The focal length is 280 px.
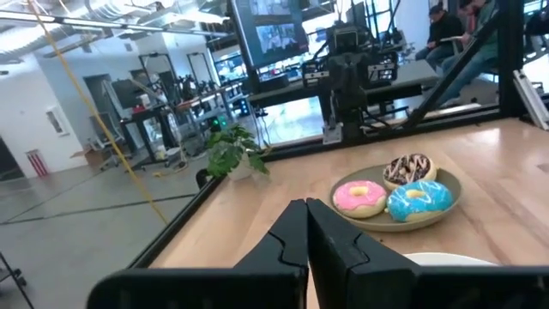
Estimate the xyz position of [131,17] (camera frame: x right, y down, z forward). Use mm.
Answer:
(-2334, -2247, 4421)

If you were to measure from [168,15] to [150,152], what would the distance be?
7.675 ft

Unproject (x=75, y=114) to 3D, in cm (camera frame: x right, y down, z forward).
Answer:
(-343.9, -73.1, 470.5)

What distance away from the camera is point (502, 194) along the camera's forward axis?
40.0cm

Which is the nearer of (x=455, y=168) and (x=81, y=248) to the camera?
(x=455, y=168)

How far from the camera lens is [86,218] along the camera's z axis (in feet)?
9.726

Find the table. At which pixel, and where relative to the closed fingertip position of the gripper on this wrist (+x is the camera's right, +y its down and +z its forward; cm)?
(292, 189), offset (2.3, 5.0, 49.5)

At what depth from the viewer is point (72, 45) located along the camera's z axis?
4.384 m

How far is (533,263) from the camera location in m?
0.286

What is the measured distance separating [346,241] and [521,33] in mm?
804

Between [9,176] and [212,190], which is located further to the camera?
[9,176]

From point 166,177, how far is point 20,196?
7.904 ft

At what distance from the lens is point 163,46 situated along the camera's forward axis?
477.8cm

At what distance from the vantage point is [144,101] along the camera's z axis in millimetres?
4266

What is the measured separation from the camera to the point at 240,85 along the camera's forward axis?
15.226 feet

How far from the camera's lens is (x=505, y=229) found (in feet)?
1.103

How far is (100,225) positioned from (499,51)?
3.180 metres

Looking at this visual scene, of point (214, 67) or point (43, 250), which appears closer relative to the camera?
point (43, 250)
